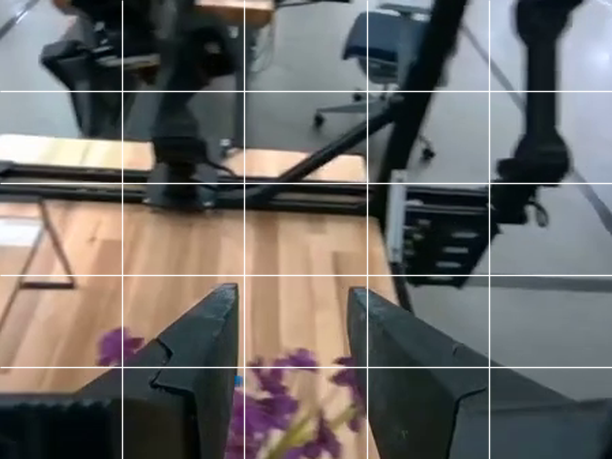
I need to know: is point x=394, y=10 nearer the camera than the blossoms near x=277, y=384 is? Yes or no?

no

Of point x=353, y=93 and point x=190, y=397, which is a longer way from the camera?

point x=353, y=93

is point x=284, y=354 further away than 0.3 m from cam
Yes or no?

yes

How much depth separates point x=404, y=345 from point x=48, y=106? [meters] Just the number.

2.255

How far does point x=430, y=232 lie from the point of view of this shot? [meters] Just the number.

0.879

